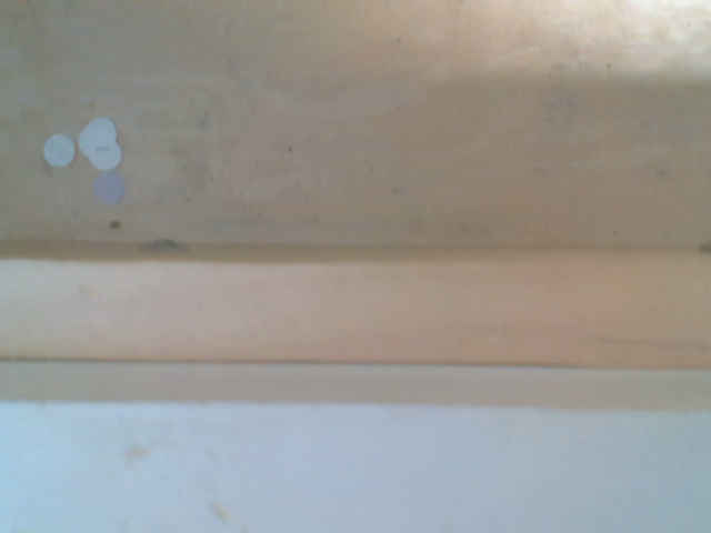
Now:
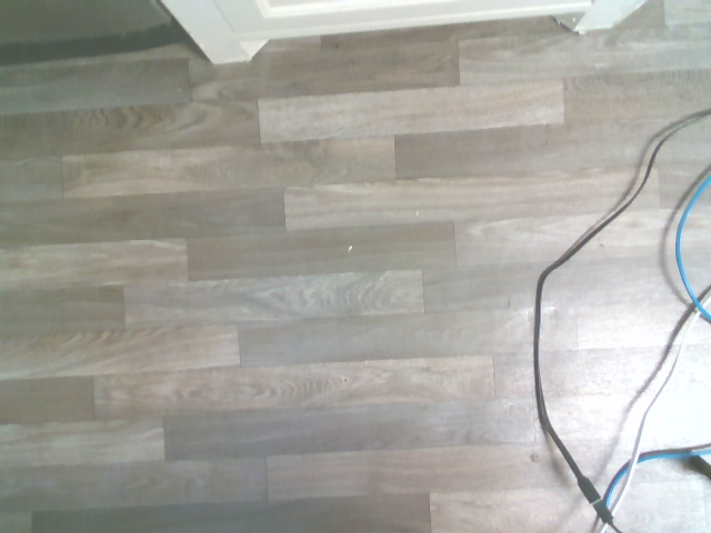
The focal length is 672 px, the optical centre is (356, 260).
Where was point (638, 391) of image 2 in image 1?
out of view
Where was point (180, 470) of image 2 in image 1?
out of view
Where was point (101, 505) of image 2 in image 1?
out of view
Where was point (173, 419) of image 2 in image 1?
out of view
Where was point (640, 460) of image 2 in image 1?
out of view
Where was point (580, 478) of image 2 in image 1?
out of view
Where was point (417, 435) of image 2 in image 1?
out of view
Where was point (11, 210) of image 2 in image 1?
out of view
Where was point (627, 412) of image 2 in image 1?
out of view
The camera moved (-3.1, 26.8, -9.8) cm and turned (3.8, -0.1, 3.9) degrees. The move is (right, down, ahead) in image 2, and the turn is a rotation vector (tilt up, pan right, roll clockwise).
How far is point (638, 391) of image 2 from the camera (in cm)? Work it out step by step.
Same point in image 1: out of view, so can't triangulate
Depth by eye ≈ 96.5 cm
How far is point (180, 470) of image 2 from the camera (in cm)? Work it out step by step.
Same point in image 1: out of view, so can't triangulate
Depth by eye ≈ 99.1 cm
